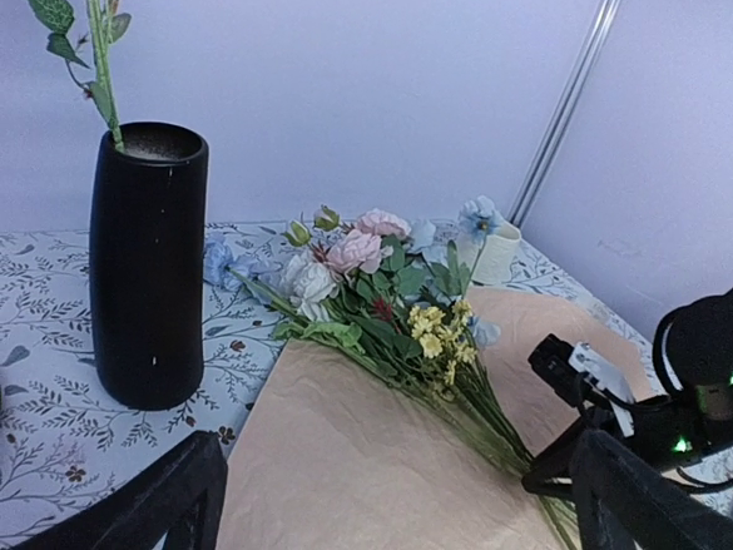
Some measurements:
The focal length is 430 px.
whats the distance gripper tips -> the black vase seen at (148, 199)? 19.8 cm
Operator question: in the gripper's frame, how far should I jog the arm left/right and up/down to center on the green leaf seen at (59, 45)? left by 17.5 cm, then up by 11.2 cm
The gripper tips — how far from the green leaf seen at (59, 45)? 24.1 cm
